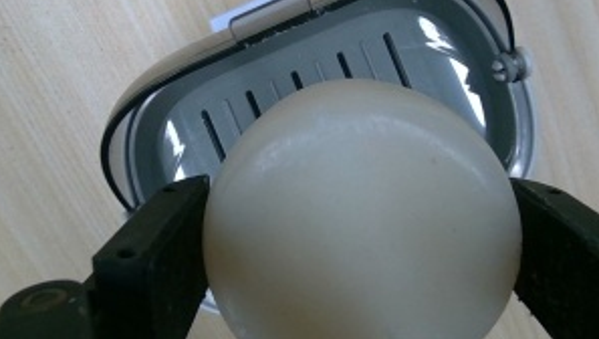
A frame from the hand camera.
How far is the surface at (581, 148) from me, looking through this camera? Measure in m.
0.19 meters
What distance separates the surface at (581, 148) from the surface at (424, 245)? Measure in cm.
15 centimeters
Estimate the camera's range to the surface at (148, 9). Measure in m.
0.17 meters
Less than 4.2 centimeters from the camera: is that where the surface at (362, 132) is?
Nope
